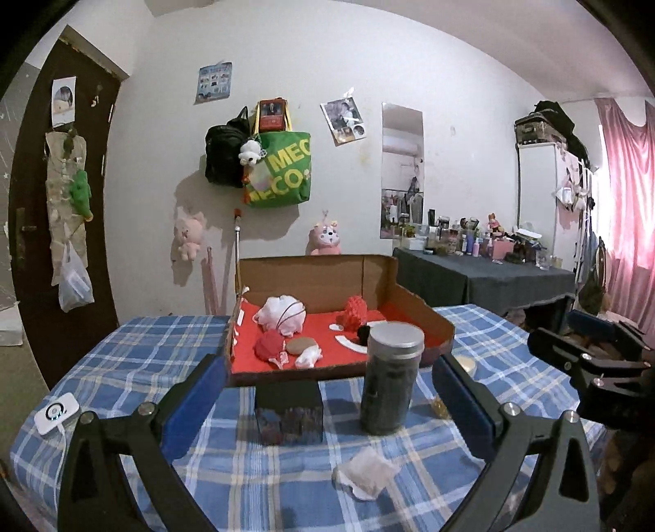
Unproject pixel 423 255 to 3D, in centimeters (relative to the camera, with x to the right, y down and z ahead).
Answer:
(50.7, -15.5, 127.1)

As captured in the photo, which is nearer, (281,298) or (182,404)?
(182,404)

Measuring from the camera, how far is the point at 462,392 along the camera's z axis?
0.255 ft

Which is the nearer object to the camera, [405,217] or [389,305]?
[389,305]

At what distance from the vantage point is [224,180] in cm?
109.3

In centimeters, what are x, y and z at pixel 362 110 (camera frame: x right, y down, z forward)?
(20.2, -103.1, 122.6)

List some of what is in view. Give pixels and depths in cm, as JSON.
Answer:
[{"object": "red ball", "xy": [267, 345], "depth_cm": 39.2}, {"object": "small white pouch", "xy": [366, 472], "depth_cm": 19.2}, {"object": "white puff", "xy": [280, 314], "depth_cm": 46.3}, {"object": "metal lid", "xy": [396, 335], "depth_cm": 23.8}, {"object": "cardboard box", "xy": [409, 303], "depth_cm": 51.4}, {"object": "black box", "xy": [288, 413], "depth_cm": 22.0}]

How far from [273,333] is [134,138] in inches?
60.94

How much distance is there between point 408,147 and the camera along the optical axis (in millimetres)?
1342

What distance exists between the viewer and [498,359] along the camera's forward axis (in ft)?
1.255

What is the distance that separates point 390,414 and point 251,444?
15.8 centimetres

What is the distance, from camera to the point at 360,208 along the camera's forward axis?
1.398 metres

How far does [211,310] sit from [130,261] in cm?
62.8

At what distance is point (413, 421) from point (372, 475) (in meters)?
0.104

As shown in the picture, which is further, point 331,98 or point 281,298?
point 331,98

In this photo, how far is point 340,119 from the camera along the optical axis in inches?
48.10

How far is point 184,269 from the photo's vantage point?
1.285m

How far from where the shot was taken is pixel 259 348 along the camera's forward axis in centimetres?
38.4
